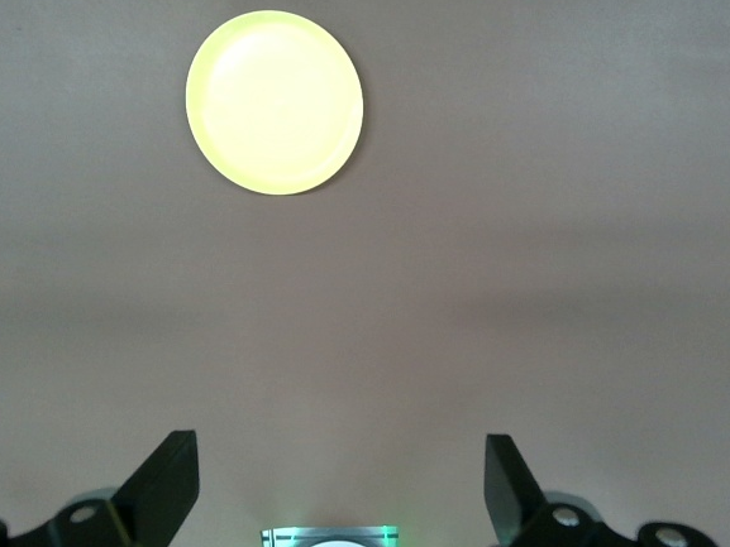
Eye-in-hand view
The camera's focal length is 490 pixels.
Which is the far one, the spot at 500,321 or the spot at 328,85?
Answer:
the spot at 500,321
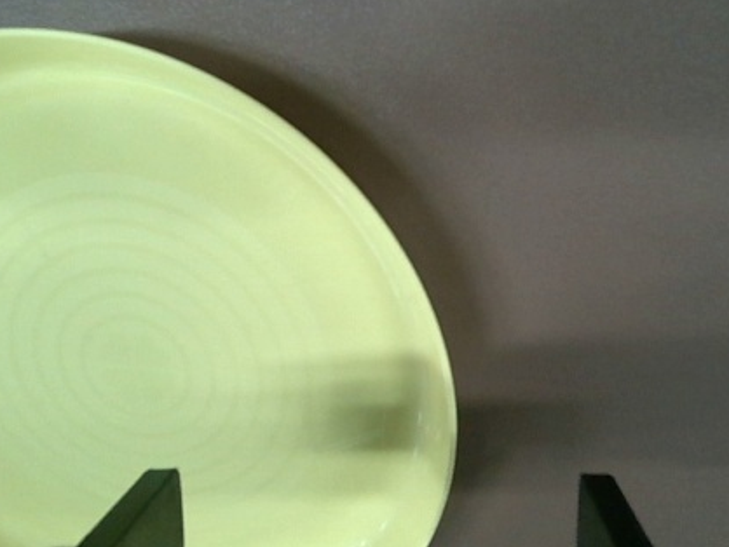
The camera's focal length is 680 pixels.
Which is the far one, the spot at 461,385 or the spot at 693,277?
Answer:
the spot at 461,385
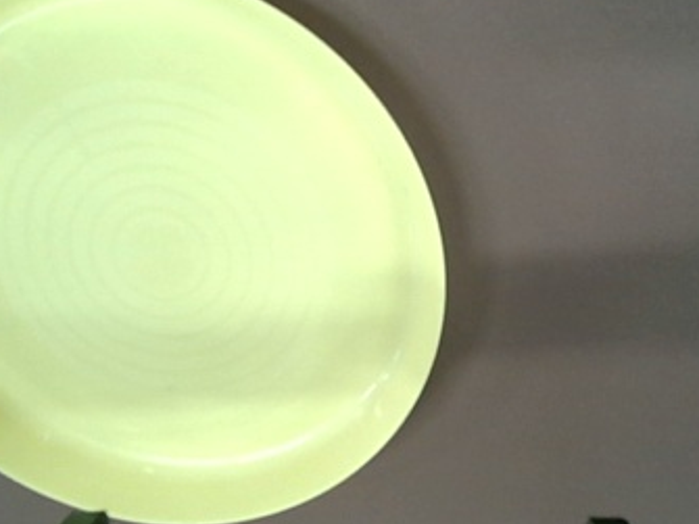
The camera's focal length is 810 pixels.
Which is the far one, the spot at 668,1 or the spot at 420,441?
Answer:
the spot at 420,441
